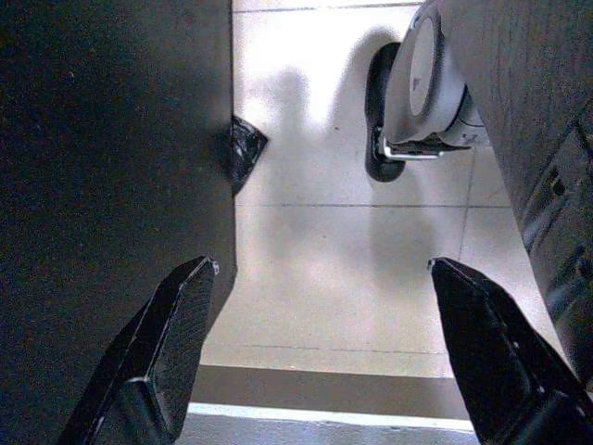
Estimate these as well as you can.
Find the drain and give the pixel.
No drain in view, so I can't say.
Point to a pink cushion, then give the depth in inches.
This photo doesn't show any pink cushion.
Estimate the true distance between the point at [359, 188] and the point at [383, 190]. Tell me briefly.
About 1.6 inches apart.
